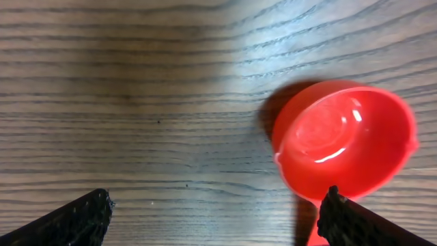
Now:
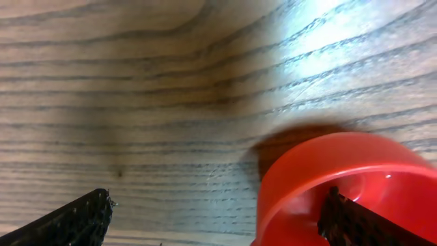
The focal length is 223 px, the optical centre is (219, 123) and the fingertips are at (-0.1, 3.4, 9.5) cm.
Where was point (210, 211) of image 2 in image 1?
[230, 153]
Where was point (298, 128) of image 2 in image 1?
[300, 83]
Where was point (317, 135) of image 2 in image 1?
[315, 83]
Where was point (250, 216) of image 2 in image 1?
[262, 156]
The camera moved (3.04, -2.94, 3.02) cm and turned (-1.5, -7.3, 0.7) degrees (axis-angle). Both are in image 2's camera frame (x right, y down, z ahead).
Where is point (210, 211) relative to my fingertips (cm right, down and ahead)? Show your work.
In image 1: (230, 153)
Lens distortion: small
Corrected for the turn = (230, 153) rotated by (1.5, 7.3, -0.7) degrees = (259, 147)
Parallax in y = 147 - 211 = -64 px
Pixels from centre = 147 - 123 = 24 px
Depth = (focal length * move down - pixels from centre * move ahead) / parallax = (223 * (-2.94) - 24 * 3.02) / (-64) = (-655.62 - 72.48) / (-64) = -728.1 / (-64) = 11.4 cm
Right of the camera = (x - centre x) * depth / focal length = (210 - 219) * 11.4 / 223 = -0.5 cm
Down from the camera = (y - centre y) * depth / focal length = (211 - 123) * 11.4 / 223 = 4.5 cm
Offset = (right, down, depth) - fingertips = (-0.5, 4.5, 11.4) - (-0.1, 3.4, 9.5) = (-0.4, 1.1, 1.9) cm
If I closed now, would that point be between the fingertips? no
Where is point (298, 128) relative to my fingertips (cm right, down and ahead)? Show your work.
In image 1: (300, 83)
Lens distortion: small
Corrected for the turn = (300, 83) rotated by (1.5, 7.3, -0.7) degrees = (334, 73)
Parallax in y = 73 - 128 = -55 px
Pixels from centre = 73 - 123 = -50 px
Depth = (focal length * move down - pixels from centre * move ahead) / parallax = (223 * (-2.94) - (-50) * 3.02) / (-55) = (-655.62 - (-151)) / (-55) = -504.62 / (-55) = 9.2 cm
Right of the camera = (x - centre x) * depth / focal length = (298 - 219) * 9.2 / 223 = 3.3 cm
Down from the camera = (y - centre y) * depth / focal length = (128 - 123) * 9.2 / 223 = 0.2 cm
Offset = (right, down, depth) - fingertips = (3.3, 0.2, 9.2) - (-0.1, 3.4, 9.5) = (3.4, -3.2, -0.3) cm
If I closed now, would that point be between the fingertips? no
